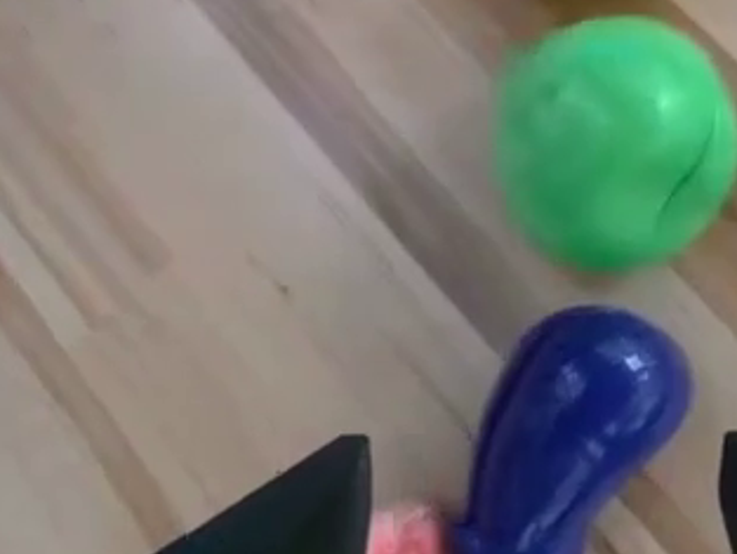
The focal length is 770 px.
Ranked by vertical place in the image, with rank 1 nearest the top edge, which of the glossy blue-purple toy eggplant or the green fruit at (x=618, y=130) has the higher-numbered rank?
The glossy blue-purple toy eggplant
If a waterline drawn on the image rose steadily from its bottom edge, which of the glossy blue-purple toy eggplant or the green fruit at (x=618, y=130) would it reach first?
The glossy blue-purple toy eggplant
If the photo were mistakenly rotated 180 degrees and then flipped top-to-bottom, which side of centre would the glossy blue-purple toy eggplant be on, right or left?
Left
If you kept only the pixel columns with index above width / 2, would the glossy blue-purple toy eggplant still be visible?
Yes
